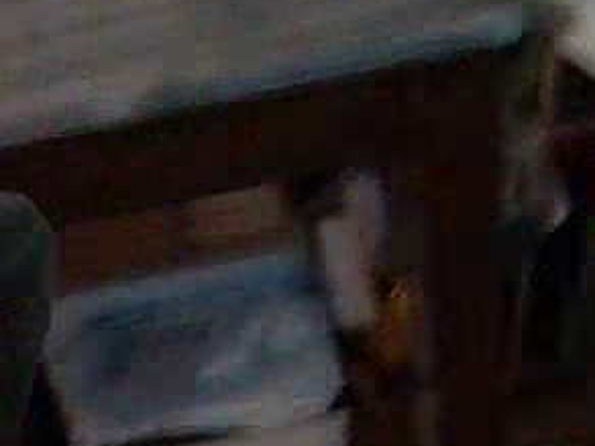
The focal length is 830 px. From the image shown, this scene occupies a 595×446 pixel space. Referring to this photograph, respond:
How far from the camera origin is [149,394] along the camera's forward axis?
90.7cm

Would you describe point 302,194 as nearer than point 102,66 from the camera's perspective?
No

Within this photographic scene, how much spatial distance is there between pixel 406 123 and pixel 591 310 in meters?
0.409

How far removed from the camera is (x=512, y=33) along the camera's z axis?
48.2 centimetres

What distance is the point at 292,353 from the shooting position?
93.1 cm

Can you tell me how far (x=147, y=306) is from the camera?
40.72 inches

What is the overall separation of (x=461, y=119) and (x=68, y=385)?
1.993 feet

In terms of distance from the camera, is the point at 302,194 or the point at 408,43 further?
the point at 302,194

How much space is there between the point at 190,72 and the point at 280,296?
573 mm

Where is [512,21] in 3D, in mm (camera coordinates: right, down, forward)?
(123, -116, 479)

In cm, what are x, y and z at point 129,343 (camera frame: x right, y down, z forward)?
(-20.0, 14.3, 98.1)

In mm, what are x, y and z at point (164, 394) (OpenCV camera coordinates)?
(-146, 186, 904)

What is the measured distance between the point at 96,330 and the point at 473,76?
659 millimetres

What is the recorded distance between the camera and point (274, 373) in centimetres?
91.1

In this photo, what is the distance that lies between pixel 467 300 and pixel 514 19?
0.222 meters

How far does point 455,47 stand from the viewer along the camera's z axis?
480 mm

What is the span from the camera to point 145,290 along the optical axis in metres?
1.052

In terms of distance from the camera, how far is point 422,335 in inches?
25.65

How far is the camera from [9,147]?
45.6 centimetres

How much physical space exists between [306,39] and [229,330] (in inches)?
21.51
